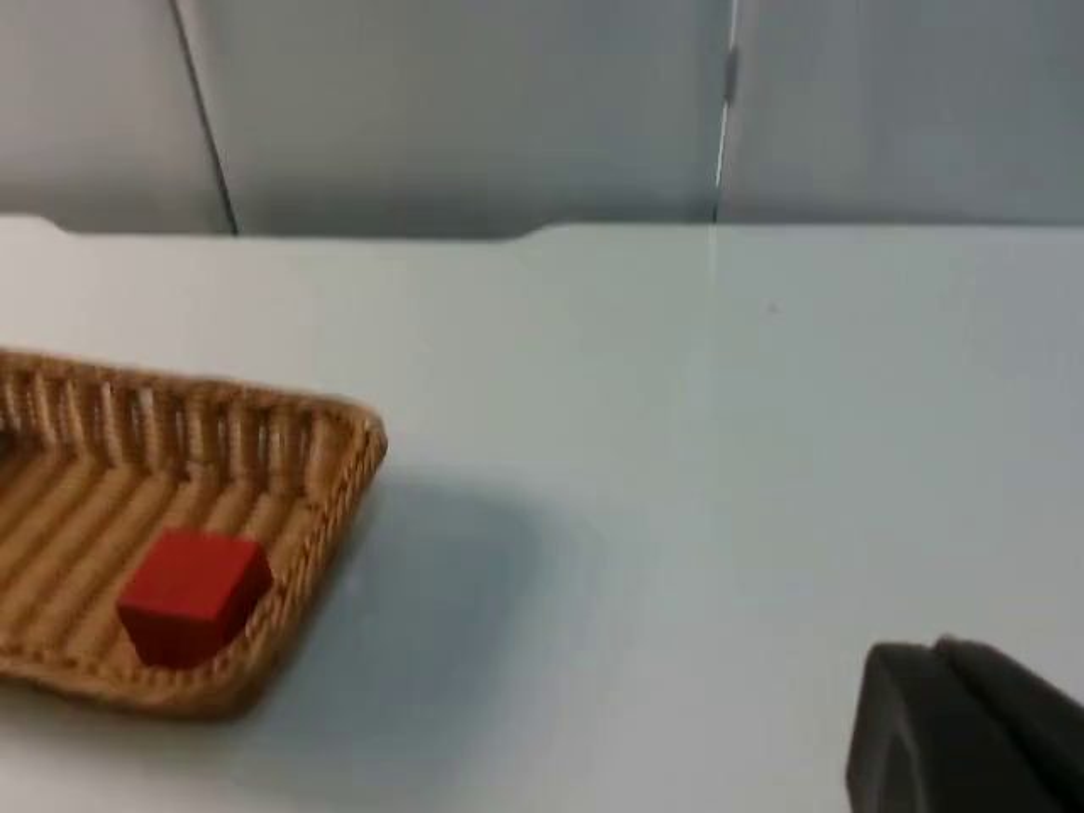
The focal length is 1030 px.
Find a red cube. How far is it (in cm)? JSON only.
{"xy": [197, 585], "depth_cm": 48.7}
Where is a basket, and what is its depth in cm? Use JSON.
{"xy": [114, 456], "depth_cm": 61.6}
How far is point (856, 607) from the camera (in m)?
0.540
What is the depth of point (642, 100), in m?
0.793
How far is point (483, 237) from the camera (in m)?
0.886
